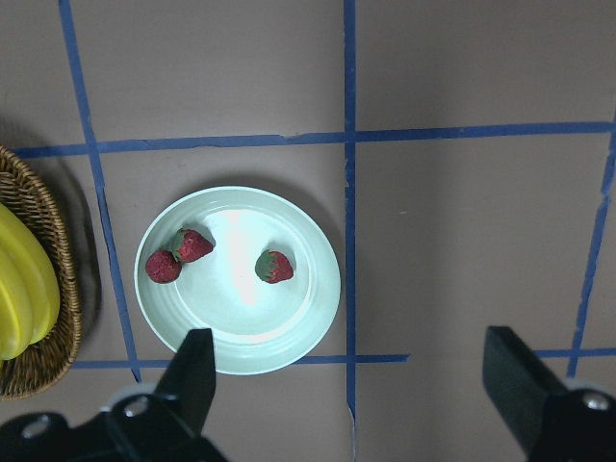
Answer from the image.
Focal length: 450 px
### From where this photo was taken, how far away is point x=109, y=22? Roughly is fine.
About 38 centimetres.

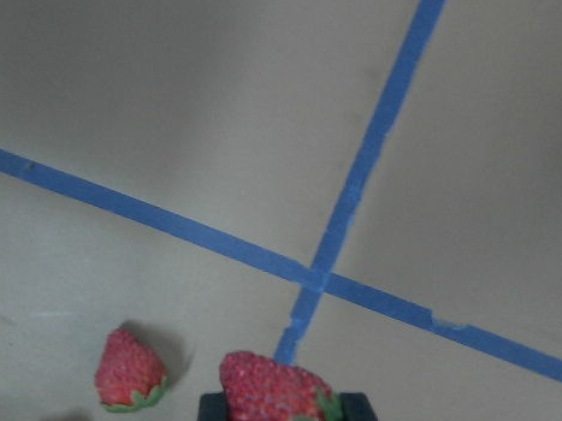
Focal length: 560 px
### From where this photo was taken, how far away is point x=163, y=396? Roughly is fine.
About 25 centimetres.

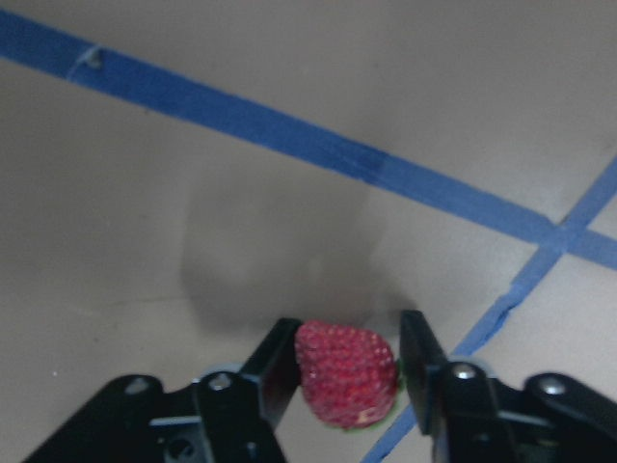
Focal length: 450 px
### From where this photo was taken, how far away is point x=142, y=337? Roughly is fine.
About 14 centimetres.

